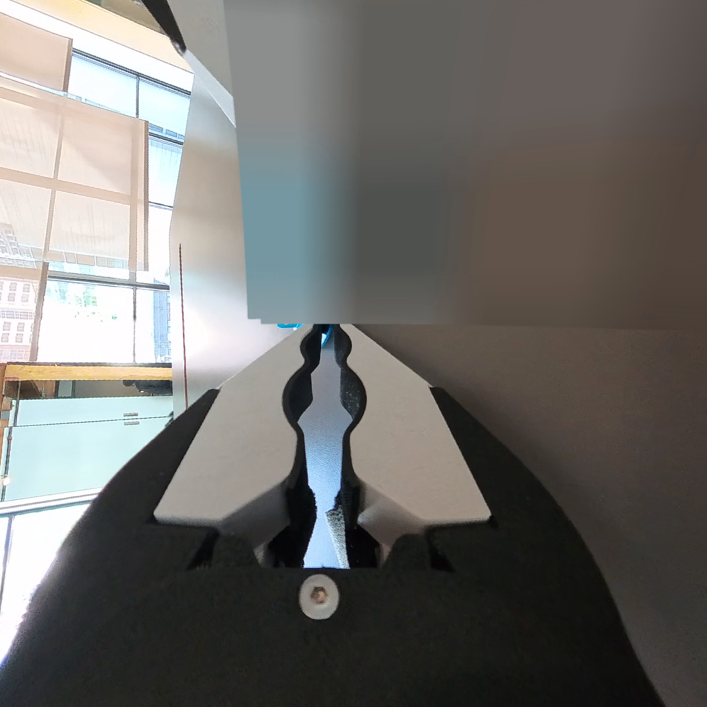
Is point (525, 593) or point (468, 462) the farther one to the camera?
point (468, 462)

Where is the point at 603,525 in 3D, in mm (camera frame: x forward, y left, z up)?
(73, -49, -35)

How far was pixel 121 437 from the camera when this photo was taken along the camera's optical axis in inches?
119.91

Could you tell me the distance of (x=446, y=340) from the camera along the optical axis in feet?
0.35

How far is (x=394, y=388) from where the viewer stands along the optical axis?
96mm

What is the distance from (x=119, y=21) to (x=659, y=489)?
6.83 meters

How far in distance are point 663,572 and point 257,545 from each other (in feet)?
0.24

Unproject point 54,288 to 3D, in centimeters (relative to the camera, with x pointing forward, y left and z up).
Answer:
(320.6, 293.4, 63.1)

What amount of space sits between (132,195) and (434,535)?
5.02 m

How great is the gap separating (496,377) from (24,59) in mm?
6359

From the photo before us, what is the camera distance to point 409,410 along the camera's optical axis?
89 millimetres

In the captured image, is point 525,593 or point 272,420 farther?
point 272,420

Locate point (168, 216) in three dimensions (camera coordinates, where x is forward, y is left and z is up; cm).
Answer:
(425.6, 234.7, 172.3)

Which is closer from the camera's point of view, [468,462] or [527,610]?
[527,610]

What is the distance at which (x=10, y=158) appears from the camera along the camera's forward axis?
3298mm

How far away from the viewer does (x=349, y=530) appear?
0.12 m

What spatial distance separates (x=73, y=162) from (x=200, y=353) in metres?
4.82

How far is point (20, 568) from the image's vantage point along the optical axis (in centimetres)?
240.2

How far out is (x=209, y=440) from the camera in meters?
0.08

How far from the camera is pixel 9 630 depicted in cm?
225.7

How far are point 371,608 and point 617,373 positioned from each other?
63 mm
